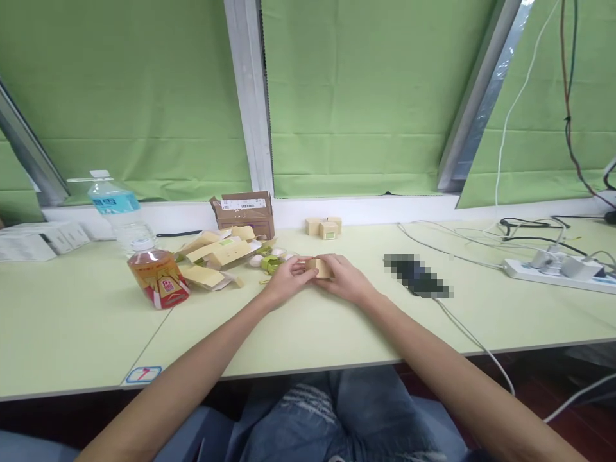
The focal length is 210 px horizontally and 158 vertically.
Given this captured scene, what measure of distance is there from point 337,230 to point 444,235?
1.309 ft

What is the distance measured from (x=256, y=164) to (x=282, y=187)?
6.54 inches

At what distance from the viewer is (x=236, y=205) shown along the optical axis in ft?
1.979

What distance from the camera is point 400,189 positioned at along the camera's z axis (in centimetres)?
93.6

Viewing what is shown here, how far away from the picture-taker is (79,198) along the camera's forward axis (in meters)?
0.763

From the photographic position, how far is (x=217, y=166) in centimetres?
75.4

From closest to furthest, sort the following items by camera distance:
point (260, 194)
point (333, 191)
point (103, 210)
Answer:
1. point (103, 210)
2. point (260, 194)
3. point (333, 191)

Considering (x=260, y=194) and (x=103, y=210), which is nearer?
(x=103, y=210)

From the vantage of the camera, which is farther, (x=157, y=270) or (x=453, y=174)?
(x=453, y=174)

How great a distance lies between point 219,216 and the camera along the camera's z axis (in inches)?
24.03

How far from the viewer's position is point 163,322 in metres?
0.366

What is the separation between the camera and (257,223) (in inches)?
24.98

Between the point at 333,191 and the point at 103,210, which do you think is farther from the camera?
the point at 333,191

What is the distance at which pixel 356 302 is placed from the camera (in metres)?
0.391

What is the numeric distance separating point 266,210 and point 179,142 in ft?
1.565

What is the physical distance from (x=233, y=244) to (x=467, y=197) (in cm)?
93.9

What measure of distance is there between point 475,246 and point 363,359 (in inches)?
24.45

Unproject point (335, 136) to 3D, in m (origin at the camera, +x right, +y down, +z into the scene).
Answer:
(0.104, -0.479, 0.785)

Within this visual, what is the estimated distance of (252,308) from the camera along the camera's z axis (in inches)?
13.32

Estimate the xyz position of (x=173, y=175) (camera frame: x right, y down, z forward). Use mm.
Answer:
(-525, -288, 772)

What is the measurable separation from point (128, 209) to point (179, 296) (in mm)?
345

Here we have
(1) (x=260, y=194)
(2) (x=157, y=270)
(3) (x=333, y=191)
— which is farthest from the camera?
(3) (x=333, y=191)

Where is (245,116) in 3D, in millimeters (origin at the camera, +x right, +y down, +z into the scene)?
(-203, -491, 647)
